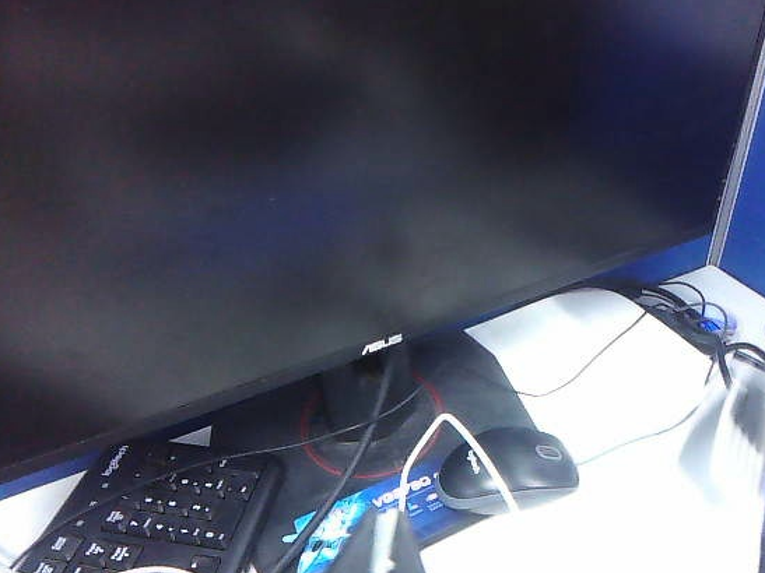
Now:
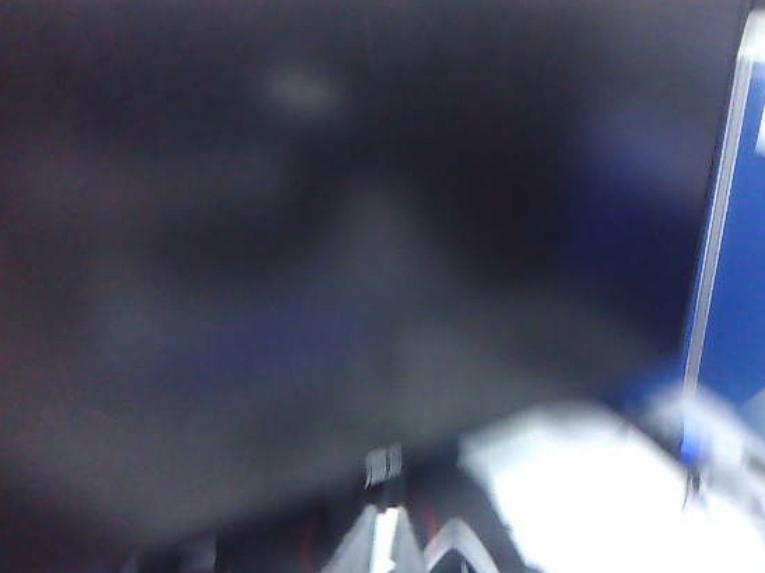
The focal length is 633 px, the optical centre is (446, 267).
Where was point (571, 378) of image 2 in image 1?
[590, 252]
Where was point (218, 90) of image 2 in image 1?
out of view
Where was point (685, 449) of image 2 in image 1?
[708, 328]
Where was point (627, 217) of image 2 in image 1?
[666, 59]
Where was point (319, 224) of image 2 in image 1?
[287, 59]
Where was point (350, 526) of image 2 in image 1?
[348, 405]
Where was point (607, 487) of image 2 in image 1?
[623, 368]
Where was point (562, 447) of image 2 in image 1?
[576, 328]
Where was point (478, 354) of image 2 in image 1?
[487, 225]
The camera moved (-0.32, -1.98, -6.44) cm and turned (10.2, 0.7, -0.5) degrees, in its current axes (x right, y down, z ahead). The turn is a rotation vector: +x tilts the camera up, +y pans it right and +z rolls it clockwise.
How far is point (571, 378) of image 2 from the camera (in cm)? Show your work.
Same point in image 1: (590, 252)
Lens distortion: small
Without the rotation = (590, 252) rotated by (-10.2, -0.7, 0.5) degrees = (583, 367)
Shift in x = 583 - 571 = 12 px
Pixels from centre = 583 - 446 = 137 px
Depth = (focal length * move right - pixels from centre * move ahead) / shift = (633 * (-0.32) - 137 * (-6.44)) / 12 = (-202.56 - (-882.28)) / 12 = 679.72 / 12 = 56.6 cm
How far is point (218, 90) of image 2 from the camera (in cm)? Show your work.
Same point in image 1: out of view, so can't triangulate
Depth ≈ 33.2 cm
